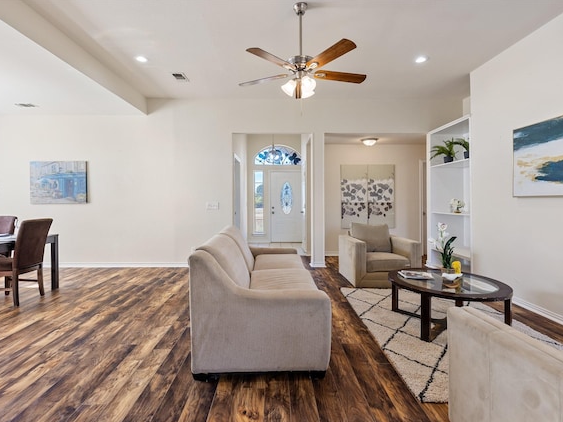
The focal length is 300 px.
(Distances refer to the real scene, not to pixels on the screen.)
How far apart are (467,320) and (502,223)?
291cm

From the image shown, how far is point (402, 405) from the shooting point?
1689 millimetres

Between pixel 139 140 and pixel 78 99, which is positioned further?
pixel 139 140

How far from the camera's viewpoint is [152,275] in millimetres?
4772

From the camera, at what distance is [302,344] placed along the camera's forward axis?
1.88 m

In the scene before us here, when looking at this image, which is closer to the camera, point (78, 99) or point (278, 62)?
point (278, 62)

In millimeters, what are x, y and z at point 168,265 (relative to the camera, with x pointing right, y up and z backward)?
(-1962, -950, -5369)

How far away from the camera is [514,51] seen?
3303mm

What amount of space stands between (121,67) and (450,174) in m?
5.11

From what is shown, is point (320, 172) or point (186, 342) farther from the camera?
point (320, 172)

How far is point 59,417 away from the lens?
1672mm

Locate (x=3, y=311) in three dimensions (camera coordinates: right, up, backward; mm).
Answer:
(-2916, -1056, -3298)

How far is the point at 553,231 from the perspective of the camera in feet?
9.30

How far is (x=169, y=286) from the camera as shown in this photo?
416 cm

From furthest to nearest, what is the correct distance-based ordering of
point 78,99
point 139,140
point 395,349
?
point 139,140 → point 78,99 → point 395,349

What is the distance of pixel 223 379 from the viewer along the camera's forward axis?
1.97m

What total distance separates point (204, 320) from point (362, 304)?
2026mm

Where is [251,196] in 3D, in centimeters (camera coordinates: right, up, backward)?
(-82, 40, -848)

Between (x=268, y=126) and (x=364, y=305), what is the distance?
3.39 meters

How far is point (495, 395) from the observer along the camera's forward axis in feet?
3.52

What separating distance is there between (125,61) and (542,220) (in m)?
5.05

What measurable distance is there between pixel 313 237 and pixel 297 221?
323 cm

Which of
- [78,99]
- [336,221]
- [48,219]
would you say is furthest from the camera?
[336,221]
